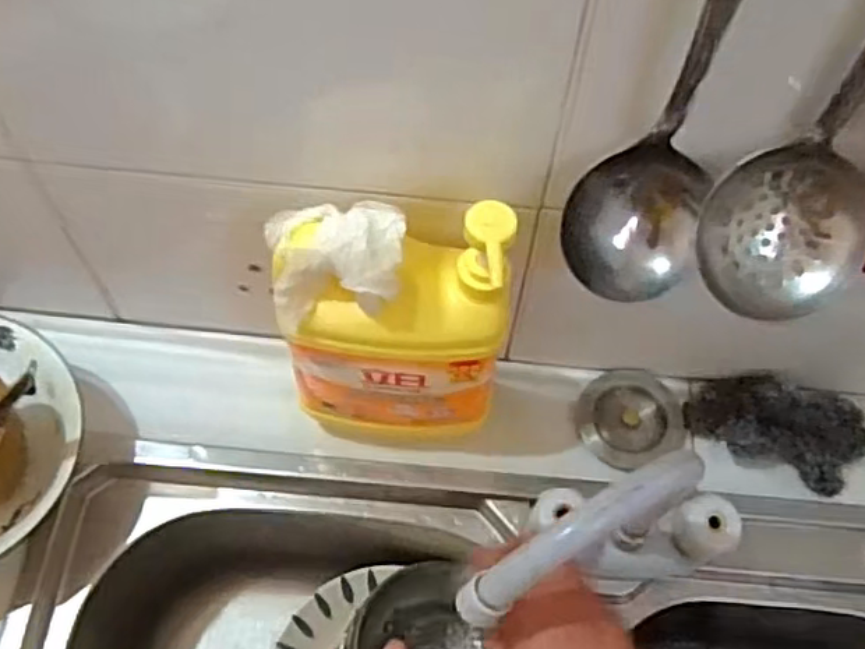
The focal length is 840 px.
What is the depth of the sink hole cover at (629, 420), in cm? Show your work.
Edge pixels: (573, 420), (683, 420)
True size: about 8.8 cm
Size in pixels = 683 - 573 = 110 px
Depth = focal length * true size / size in pixels = 840 * 8.8 / 110 = 67.2 cm
